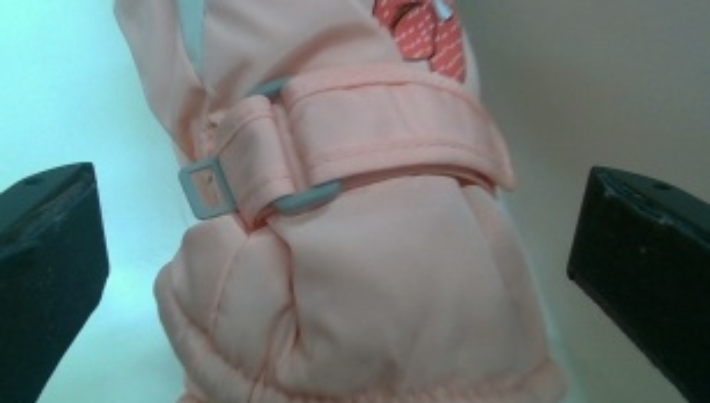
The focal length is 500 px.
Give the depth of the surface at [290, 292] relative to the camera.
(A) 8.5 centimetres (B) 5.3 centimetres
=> A
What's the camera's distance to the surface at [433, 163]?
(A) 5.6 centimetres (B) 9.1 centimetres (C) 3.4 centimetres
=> B
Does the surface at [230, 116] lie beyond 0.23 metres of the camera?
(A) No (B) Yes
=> A
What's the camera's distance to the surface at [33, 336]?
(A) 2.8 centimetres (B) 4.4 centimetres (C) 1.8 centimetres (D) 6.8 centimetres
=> D
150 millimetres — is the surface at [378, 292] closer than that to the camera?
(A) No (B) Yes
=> B
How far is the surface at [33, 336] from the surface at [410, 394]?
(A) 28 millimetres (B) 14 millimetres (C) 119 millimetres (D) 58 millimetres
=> D
